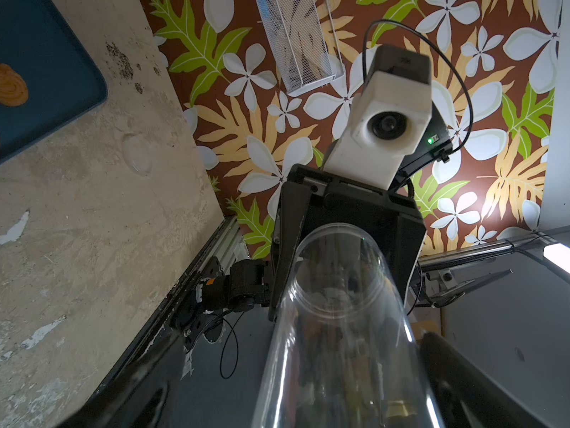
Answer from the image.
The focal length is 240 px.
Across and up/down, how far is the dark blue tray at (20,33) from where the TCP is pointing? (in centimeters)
32.9 centimeters to the left, then 13.6 centimeters up
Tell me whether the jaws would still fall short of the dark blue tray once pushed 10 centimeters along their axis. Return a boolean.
true
